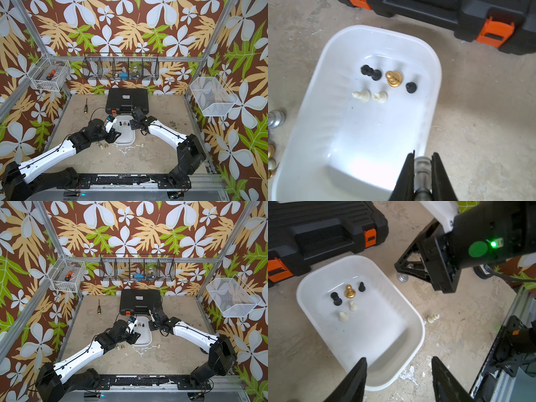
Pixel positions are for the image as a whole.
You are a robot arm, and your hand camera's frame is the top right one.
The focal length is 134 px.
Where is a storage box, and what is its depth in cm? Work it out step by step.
Pixel: (314, 110)
Edge pixels: (301, 105), (425, 150)
Size in the image = √((425 − 301)² + (150 − 105)²) = 132 px
Actual size ≈ 16.5 cm
Depth = focal length × actual size / size in the image = 134 × 16.5 / 132 = 16.8 cm
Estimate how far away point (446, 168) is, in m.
0.206
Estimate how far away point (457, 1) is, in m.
0.201
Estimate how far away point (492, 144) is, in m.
0.207
